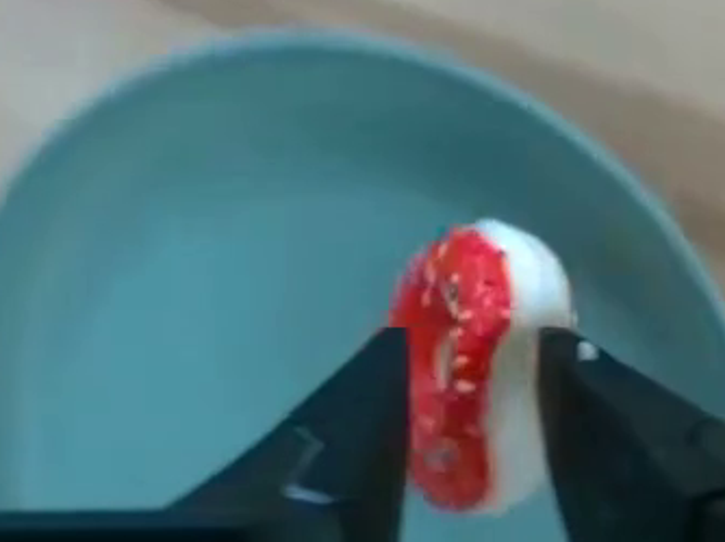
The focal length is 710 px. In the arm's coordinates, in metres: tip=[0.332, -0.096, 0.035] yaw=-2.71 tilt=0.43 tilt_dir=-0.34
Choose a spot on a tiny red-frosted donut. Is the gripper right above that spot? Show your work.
Tiny red-frosted donut: at (463, 369)
Spot straight below the gripper: (488, 366)
Offset right in the picture ≈ -0.002 m
Offset up in the picture ≈ 0.000 m
Picture right, in the arm's axes = (cos(yaw), sin(yaw)) = (cos(-2.71), sin(-2.71)) = (-0.908, -0.418)
Picture up, in the arm's axes = (-sin(yaw), cos(yaw)) = (0.418, -0.908)
Move = offset right × picture right + offset up × picture up = -0.002 × (-0.908, -0.418) + 0.000 × (0.418, -0.908) = (0.002, 0.001) m
Target = tip + move = (0.332, -0.096) + (0.002, 0.001) = (0.334, -0.095) m
Length of the move = √(0.002² + 0.001²) = 0.002 m
Lined up (within 0.02 m)? 0.002 < 0.02, so yes
